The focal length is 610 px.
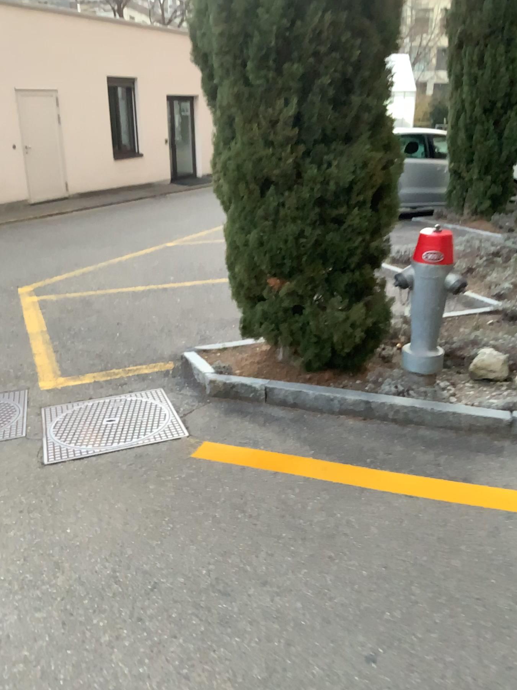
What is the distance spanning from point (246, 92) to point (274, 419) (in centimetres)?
161

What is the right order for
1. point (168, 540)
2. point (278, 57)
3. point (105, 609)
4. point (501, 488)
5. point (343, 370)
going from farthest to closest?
point (343, 370), point (278, 57), point (501, 488), point (168, 540), point (105, 609)

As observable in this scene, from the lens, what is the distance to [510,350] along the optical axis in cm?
359

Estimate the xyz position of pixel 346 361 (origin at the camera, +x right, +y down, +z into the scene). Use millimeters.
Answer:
(509, 97, 3534)

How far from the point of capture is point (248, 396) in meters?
3.37

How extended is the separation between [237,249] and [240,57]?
98 centimetres

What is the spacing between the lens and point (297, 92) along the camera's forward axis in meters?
2.86

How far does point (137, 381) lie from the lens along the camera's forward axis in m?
3.73

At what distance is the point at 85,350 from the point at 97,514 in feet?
6.90

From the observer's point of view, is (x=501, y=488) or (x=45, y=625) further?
(x=501, y=488)

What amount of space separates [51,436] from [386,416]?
1.67 metres

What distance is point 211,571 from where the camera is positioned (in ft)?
6.94

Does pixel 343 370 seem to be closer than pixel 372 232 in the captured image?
No

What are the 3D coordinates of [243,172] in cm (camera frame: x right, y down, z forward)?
(-8, -87, 309)

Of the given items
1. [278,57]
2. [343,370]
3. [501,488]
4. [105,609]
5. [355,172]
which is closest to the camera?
[105,609]

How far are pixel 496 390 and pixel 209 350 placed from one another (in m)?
1.76

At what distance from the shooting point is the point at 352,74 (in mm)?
2888

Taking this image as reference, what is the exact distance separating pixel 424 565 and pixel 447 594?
14cm

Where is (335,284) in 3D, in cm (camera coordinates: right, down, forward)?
(41, -32, 328)

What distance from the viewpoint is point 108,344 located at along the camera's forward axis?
14.6 ft

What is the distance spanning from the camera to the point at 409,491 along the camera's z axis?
2471mm

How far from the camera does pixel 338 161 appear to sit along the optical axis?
2.97 metres

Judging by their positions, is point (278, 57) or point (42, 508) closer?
point (42, 508)
